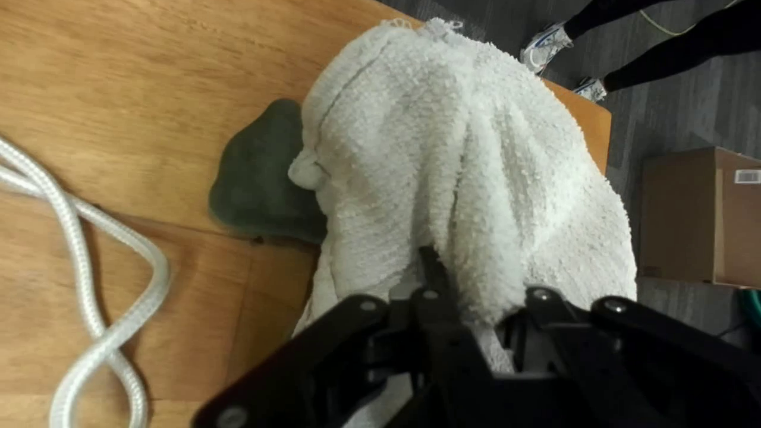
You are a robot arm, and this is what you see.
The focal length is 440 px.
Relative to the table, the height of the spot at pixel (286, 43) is 0.0 centimeters.
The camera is 21.6 centimeters above the table.
